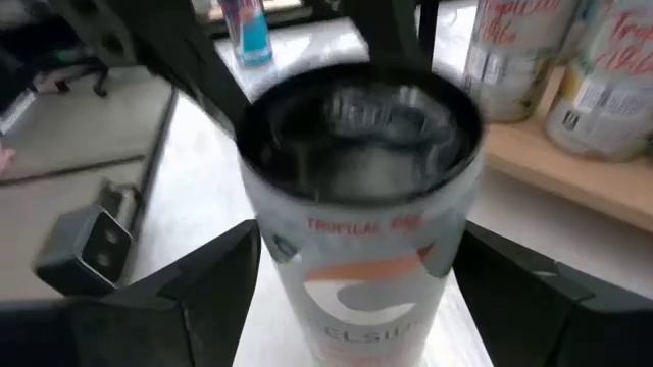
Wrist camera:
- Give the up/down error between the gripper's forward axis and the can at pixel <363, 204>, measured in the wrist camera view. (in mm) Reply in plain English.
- Shift 30 millimeters up to line up.
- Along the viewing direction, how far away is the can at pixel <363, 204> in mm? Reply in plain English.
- Maybe 62 millimeters.
